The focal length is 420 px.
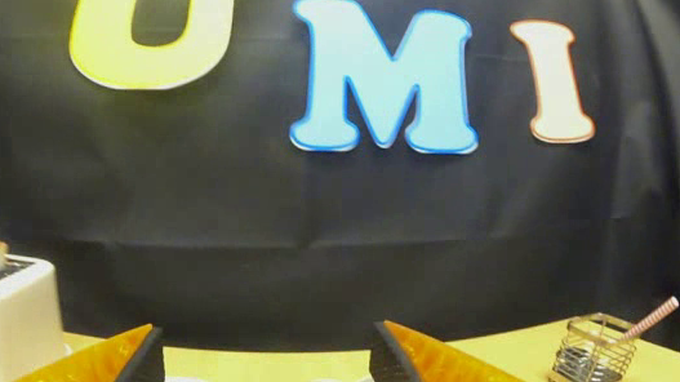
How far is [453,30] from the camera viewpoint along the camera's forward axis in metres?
0.677

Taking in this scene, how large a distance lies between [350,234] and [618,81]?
739 mm

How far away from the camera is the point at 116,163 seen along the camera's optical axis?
0.539m

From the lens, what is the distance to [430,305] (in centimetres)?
65.4

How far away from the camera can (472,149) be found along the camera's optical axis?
2.211 ft

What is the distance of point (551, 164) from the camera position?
0.721m

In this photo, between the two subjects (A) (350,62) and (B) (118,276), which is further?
(A) (350,62)

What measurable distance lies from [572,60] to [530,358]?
2.157 ft

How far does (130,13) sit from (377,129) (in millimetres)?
435

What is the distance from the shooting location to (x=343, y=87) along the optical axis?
2.020 ft

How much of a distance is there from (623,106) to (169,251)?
3.172 ft

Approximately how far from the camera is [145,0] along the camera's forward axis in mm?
548

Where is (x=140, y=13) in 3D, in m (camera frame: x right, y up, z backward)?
(-0.301, 0.314, -0.546)

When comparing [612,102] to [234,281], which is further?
[612,102]

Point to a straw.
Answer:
(654, 315)

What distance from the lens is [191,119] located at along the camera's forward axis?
1.848 feet

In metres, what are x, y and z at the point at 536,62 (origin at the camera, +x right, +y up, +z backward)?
(0.392, 0.273, -0.729)

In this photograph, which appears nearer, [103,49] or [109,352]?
[109,352]
